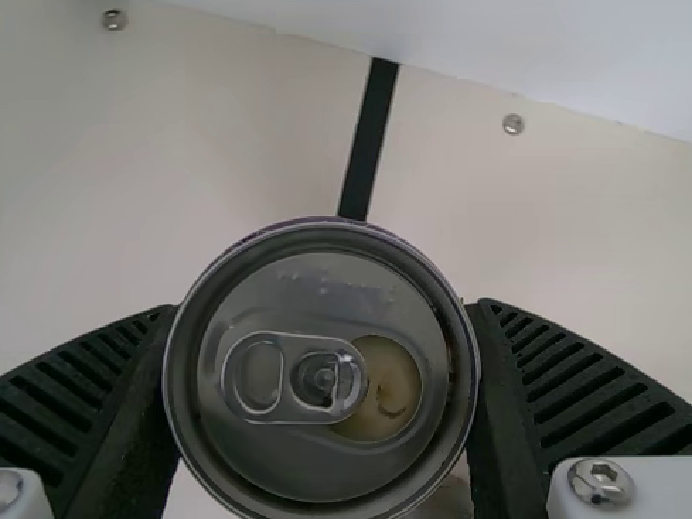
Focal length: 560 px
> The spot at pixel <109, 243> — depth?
I'd say 33.3 centimetres.
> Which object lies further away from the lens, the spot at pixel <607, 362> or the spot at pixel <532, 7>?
Farther: the spot at pixel <532, 7>
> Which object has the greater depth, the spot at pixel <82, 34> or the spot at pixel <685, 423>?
The spot at pixel <82, 34> is the farther one.
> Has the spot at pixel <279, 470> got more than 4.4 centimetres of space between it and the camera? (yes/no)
yes
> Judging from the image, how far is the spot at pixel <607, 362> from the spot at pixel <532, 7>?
Looks like 23.8 centimetres.
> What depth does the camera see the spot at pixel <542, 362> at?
Around 9.3 centimetres.
